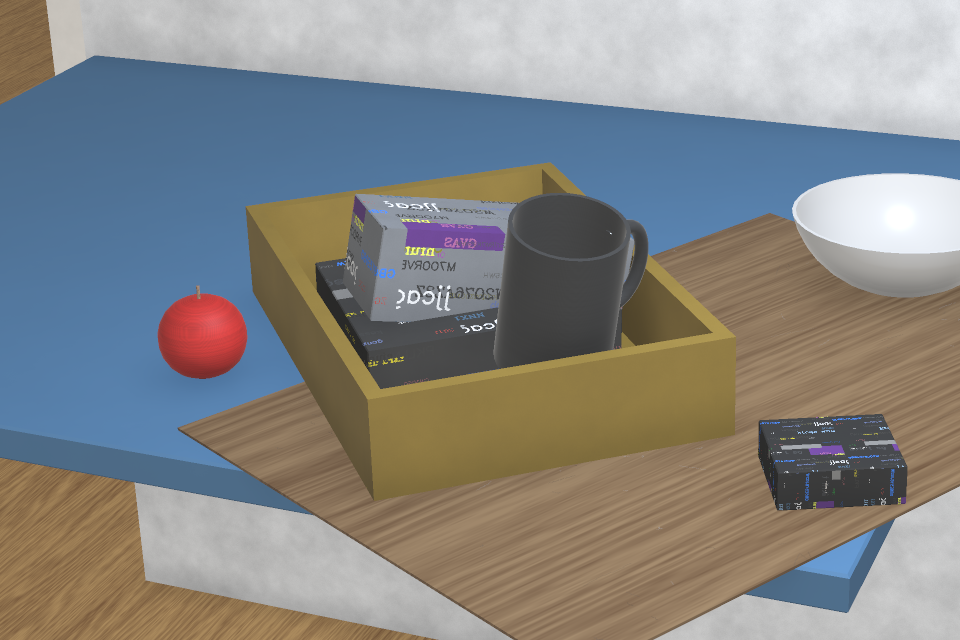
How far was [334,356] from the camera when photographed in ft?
4.867

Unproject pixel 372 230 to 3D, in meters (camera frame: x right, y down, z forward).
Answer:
(-0.077, -0.064, 1.543)

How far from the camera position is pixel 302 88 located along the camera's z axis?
2265 millimetres

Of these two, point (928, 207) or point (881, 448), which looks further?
point (928, 207)

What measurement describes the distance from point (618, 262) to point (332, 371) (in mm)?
217

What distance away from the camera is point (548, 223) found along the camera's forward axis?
4.895ft

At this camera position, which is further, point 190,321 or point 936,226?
point 936,226

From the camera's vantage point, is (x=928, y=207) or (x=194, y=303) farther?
(x=928, y=207)

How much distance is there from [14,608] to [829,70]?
1.218 meters

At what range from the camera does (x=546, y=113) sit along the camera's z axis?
2161mm

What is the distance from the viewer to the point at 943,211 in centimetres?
178.3

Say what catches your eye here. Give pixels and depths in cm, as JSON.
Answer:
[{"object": "box", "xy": [831, 462], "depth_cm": 139.8}, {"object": "mug", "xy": [561, 289], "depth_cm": 143.0}]

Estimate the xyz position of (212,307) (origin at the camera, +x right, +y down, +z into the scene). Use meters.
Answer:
(-0.198, -0.009, 1.595)

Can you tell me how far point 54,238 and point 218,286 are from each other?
7.83 inches

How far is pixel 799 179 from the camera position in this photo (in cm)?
196.3

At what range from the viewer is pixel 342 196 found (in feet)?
5.730

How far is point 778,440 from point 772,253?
397mm

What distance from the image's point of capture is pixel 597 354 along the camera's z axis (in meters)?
1.452
